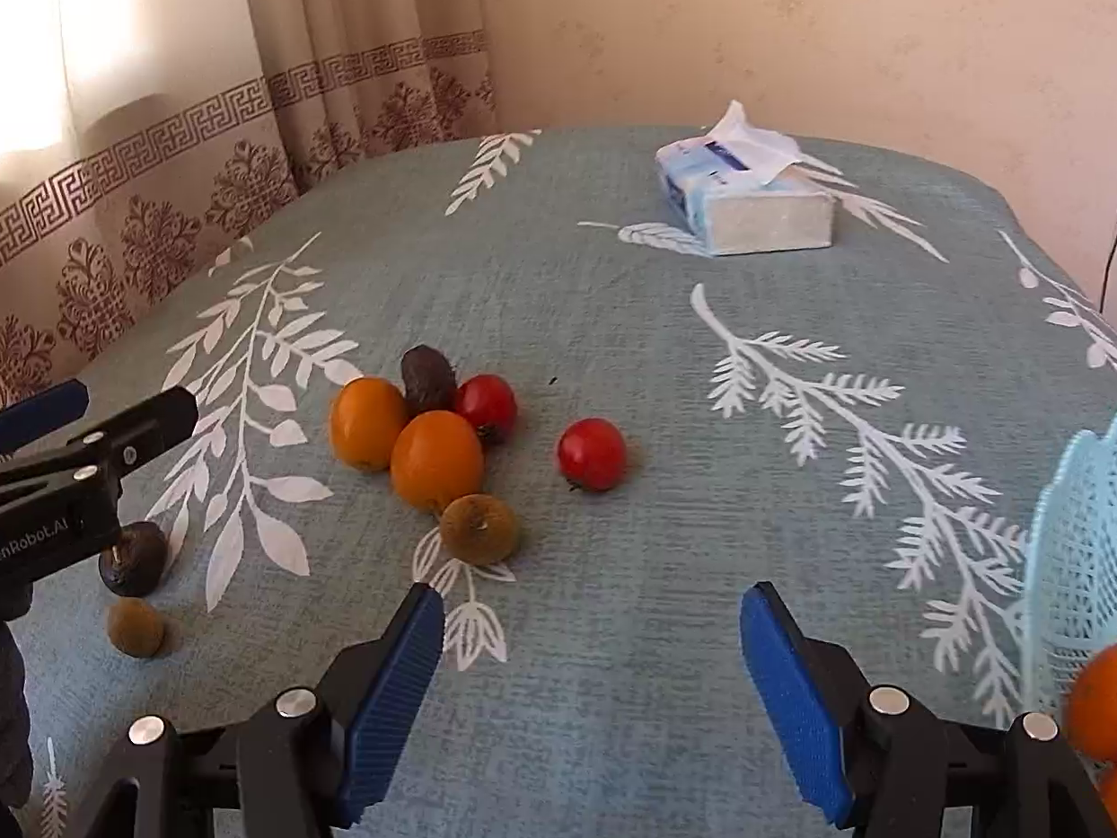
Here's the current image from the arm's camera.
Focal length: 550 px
Before I do anything, I need to know how wide the small yellow-brown fruit located at column 476, row 527 is. Report lengths in metres. Return JSON.
=> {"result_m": 0.028}
What's nearer the camera in this picture, the tissue box or the small yellow-brown fruit located at column 476, row 527? Return JSON.
=> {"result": "small yellow-brown fruit"}
how far the small yellow-brown fruit located at column 476, row 527 from the tissue box located at column 735, row 215
Report lengths in metres. Return JSON.
=> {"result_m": 0.251}
